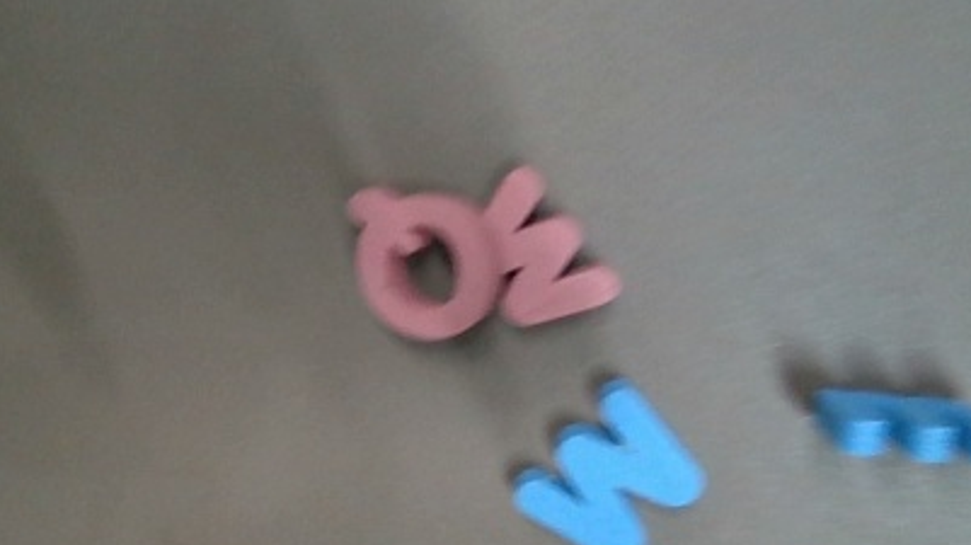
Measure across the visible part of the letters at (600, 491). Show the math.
Physical size ≈ 3.6 cm
Edge pixels: (558, 535), (667, 425)
Apparent size = √((667 − 558)² + (535 − 425)²) = 155 px
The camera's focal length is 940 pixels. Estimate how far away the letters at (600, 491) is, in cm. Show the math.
Depth = focal length × physical size ÷ apparent size = 940 × 3.6 ÷ 155 = 21.8 cm
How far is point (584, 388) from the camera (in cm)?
21.9
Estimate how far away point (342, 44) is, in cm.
21.0
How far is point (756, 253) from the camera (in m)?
0.211
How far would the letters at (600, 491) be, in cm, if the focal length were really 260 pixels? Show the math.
Depth = focal length × physical size ÷ apparent size = 260 × 3.6 ÷ 155 = 6.0 cm
